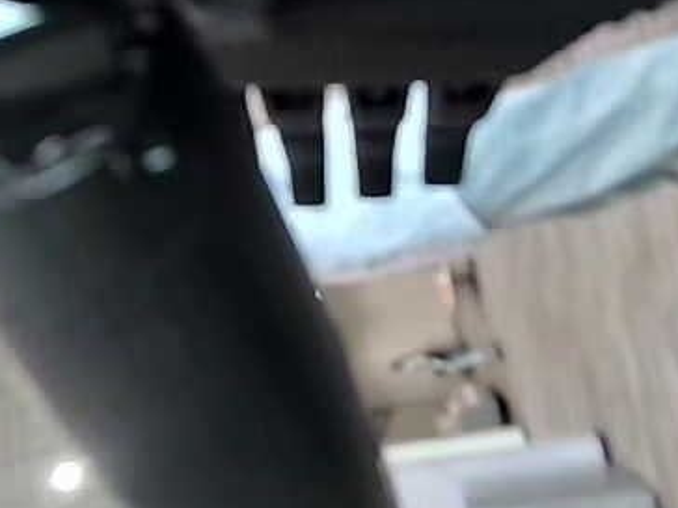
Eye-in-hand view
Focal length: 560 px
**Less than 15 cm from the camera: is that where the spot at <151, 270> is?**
Yes

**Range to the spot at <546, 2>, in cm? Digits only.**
5.8

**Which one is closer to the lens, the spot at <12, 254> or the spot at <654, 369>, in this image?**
spot at <12, 254>

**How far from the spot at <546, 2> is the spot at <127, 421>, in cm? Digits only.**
7.5

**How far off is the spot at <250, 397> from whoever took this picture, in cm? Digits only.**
8.2

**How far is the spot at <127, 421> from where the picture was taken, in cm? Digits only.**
8.0

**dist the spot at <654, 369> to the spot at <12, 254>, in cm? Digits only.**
159.2

